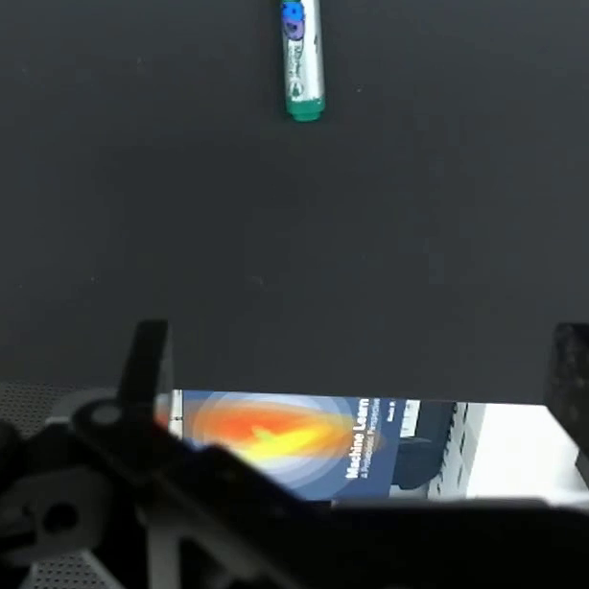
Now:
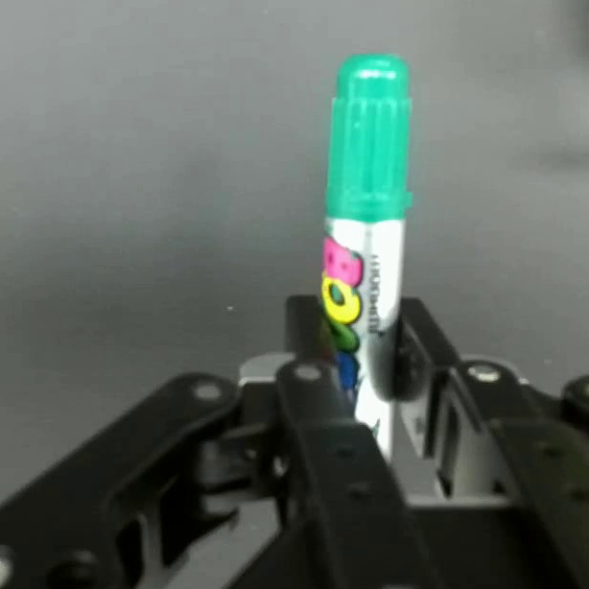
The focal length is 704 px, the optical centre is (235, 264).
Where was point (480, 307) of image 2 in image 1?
[546, 89]
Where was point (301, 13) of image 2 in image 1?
out of view
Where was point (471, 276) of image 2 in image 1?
[543, 65]
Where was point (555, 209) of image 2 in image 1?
out of view
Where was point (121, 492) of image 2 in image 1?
on the gripper
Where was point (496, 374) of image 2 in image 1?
on the gripper
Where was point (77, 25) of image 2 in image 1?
out of view
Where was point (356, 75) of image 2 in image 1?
out of view
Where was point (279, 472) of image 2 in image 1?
on the gripper
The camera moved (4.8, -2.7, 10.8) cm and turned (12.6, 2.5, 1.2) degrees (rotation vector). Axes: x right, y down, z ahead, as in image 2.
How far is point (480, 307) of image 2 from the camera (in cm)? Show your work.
Match in image 1: (546, 89)
Lens distortion: small
Corrected for the turn = (546, 89) rotated by (-12.6, -2.5, -1.2) degrees = (499, 243)
Shift in y = 243 - 307 = -64 px
Pixels from centre = 243 - 264 = -21 px
Depth = (focal length * move down - pixels from centre * move ahead) / shift = (704 * (-2.7) - (-21) * 10.8) / (-64) = (-1900.8 - (-226.8)) / (-64) = -1674 / (-64) = 26.2 cm
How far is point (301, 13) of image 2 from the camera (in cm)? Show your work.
Match in image 1: out of view, so can't triangulate
Depth ≈ 23.7 cm
